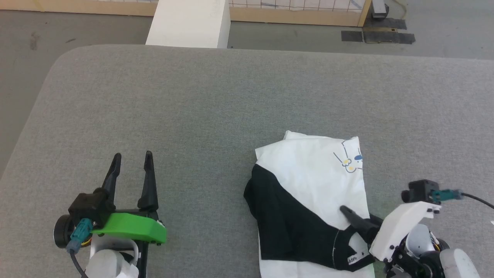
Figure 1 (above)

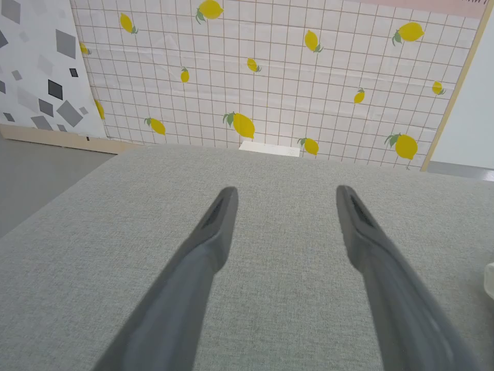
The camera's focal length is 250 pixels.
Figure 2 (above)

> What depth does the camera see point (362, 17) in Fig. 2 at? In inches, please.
26.3 inches.
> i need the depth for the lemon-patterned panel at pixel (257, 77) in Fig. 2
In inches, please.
32.7 inches.
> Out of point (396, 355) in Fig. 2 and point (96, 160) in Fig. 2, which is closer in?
Point (396, 355) in Fig. 2.
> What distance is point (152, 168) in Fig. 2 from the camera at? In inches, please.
15.7 inches.
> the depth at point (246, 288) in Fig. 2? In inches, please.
8.7 inches.
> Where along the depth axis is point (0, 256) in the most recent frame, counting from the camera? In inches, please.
10.3 inches.
